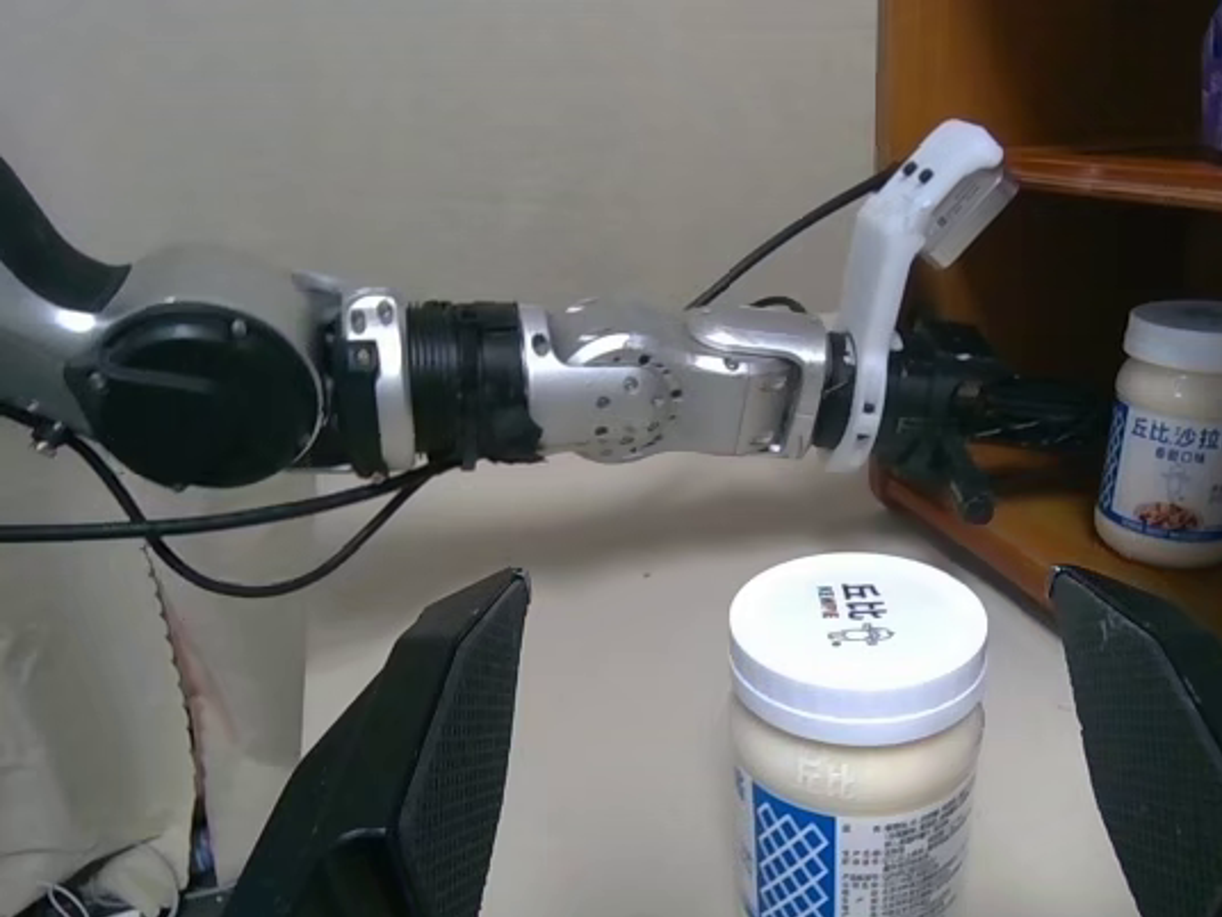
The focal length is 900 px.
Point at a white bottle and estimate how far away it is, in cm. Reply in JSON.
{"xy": [858, 651], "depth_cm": 18.5}
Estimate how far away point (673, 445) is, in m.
0.348
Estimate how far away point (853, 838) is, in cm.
18.8
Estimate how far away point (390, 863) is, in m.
0.068
